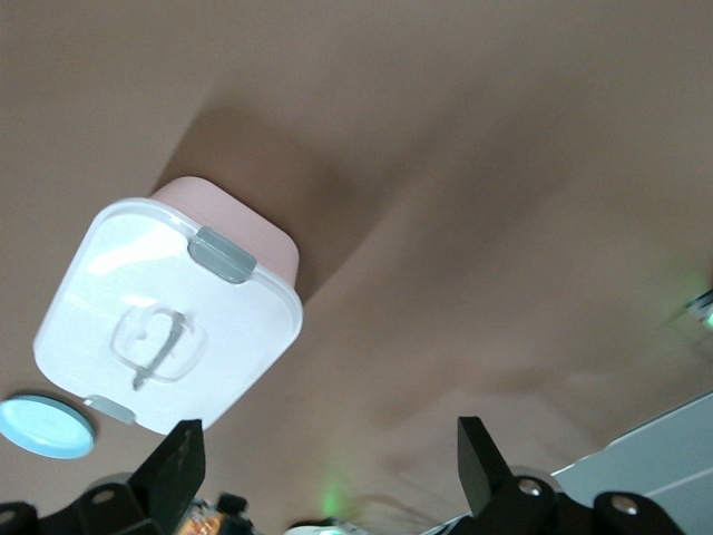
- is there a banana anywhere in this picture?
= no, there's no banana in view.
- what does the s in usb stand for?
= serial
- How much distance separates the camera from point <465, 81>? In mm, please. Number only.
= 468
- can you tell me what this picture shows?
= a robot gripper's black fingers over a beige surface, with a pink container with a white lid, a round light blue object, and a few partly visible items around the edges.
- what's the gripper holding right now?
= nothing, it looks empty
